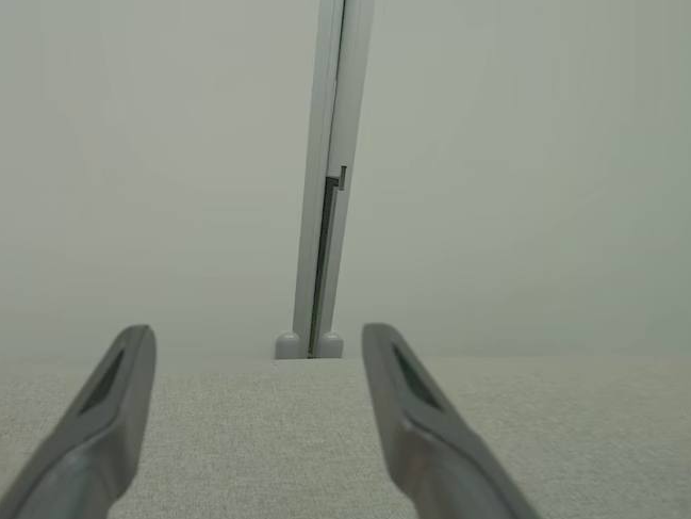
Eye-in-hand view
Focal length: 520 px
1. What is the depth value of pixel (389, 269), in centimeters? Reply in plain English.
Estimated at 83.8 centimetres.
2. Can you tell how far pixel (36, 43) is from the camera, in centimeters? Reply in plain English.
Approximately 60.3 centimetres.
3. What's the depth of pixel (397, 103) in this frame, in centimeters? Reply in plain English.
Roughly 76.1 centimetres.
